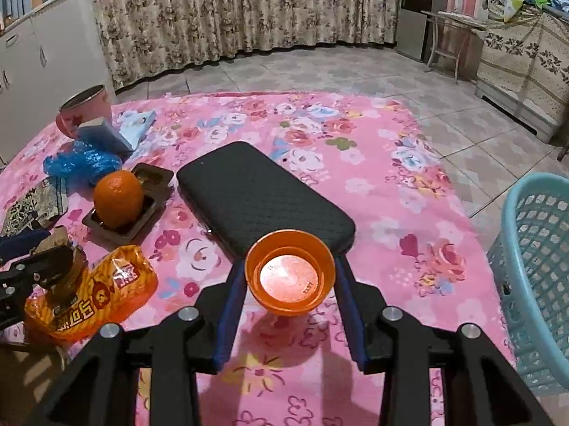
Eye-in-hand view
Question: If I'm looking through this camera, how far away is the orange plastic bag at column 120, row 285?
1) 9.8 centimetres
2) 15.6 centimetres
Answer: 2)

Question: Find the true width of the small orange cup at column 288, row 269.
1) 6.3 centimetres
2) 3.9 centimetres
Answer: 2)

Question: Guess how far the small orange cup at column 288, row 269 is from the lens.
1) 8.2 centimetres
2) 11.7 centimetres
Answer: 2)

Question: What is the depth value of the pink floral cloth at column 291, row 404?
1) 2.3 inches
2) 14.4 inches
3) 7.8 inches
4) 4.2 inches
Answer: 4)

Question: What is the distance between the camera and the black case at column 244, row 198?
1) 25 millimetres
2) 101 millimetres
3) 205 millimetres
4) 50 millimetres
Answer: 3)

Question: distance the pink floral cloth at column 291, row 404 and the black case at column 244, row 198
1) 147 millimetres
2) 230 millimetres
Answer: 1)

